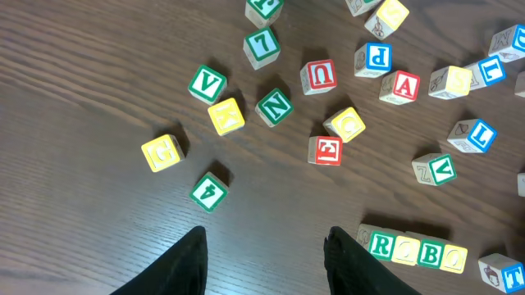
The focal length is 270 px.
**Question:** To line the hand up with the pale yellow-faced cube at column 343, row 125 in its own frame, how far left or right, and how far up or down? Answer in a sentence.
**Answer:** To center the pale yellow-faced cube at column 343, row 125 on the tool axis, the gripper moves 8.6 cm right and 3.4 cm down.

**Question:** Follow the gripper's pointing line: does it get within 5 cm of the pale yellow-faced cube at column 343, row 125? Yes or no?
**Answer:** No

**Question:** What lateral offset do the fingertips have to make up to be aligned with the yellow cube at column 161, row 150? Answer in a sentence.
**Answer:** With respect to the gripper tips, the lateral displacement of the yellow cube at column 161, row 150 is 10.3 cm left.

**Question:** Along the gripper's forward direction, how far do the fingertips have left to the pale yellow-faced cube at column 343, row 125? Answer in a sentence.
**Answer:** The axial distance from the jaws to the pale yellow-faced cube at column 343, row 125 is 20.0 cm.

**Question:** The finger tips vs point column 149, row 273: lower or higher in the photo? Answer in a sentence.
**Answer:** In the photo, the finger tips appear higher than point column 149, row 273.

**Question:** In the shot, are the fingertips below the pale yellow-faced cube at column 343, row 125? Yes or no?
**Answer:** Yes.

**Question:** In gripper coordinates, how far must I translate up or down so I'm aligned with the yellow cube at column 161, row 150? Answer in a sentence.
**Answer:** In the gripper frame, the vertical correction needed to align with the yellow cube at column 161, row 150 is 4.8 cm down.

